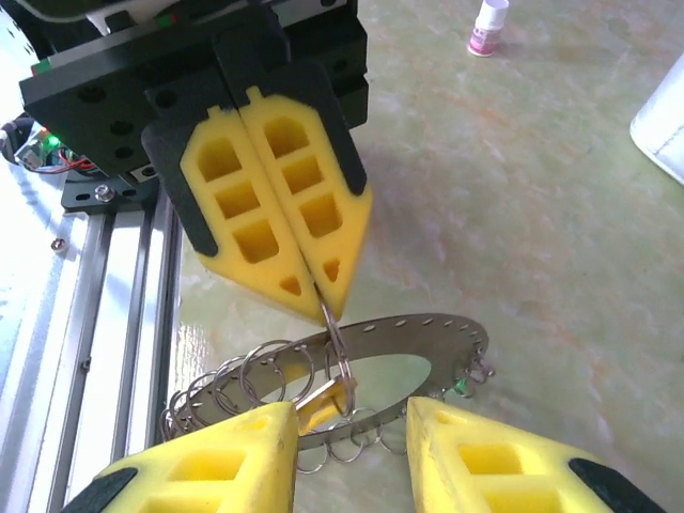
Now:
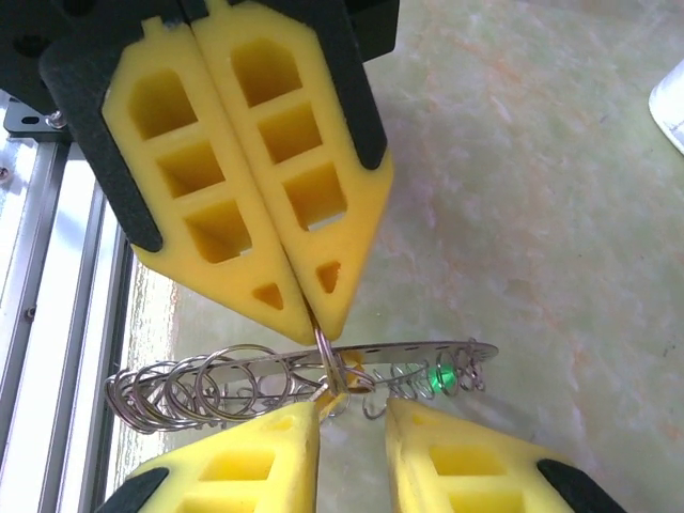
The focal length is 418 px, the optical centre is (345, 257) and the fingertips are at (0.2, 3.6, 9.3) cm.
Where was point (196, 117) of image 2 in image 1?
[241, 166]
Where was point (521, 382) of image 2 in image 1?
[543, 394]
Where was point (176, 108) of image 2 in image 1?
[227, 162]
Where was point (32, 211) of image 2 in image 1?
[85, 274]
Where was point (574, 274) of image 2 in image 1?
[581, 291]
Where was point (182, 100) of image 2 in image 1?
[231, 156]
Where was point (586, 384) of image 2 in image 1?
[608, 394]
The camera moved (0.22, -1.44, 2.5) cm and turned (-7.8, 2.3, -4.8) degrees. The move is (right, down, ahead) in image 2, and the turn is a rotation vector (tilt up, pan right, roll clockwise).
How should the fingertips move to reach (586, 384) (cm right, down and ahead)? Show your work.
In image 1: (608, 394)
Lens distortion: small
Corrected for the turn = (608, 394) rotated by (7.8, -2.3, 4.8) degrees = (567, 350)
Shift in y = 350 - 384 = -34 px
Pixels from centre = 350 - 257 = 93 px
Depth = (focal length * move down - pixels from centre * move ahead) / shift = (418 * (-1.44) - 93 * 2.5) / (-34) = (-601.92 - 232.5) / (-34) = -834.42 / (-34) = 24.5 cm
Right of the camera ~ 14.3 cm
Down from the camera ~ 7.5 cm
From the fingertips = (right, down, depth) - fingertips = (14.3, 7.5, 24.5) - (0.2, 3.6, 9.3) = (14.1, 3.9, 15.2) cm
Between the fingers? no
